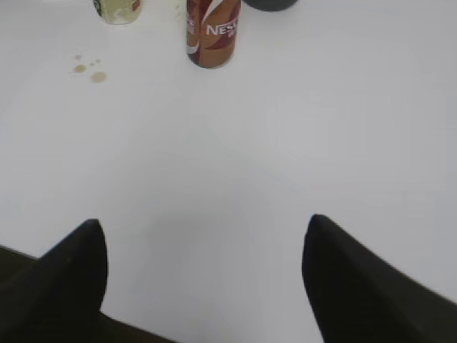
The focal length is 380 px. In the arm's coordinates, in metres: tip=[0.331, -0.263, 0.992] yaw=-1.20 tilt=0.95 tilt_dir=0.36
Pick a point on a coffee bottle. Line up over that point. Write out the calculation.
Coffee bottle: pixel (212, 15)
Going straight down, the gripper lands at: (202, 332)
Offset right in the image ≈ 0.012 m
Offset up in the image ≈ 0.280 m
Image right, in the arm's axes = (cos(yaw), sin(yaw)) = (cos(-1.20), sin(-1.20)) = (0.362, -0.932)
Image up, in the arm's axes = (-sin(yaw), cos(yaw)) = (0.932, 0.362)
Move = offset right × image right + offset up × image up = 0.012 × (0.362, -0.932) + 0.280 × (0.932, 0.362) = (0.265, 0.090) m
Target = tip + move = (0.331, -0.263) + (0.265, 0.090) = (0.596, -0.173) m
Length of the move = √(0.265² + 0.090²) = 0.280 m
Lined up before moving (within 0.02 m)? 0.280 ≥ 0.02, so no
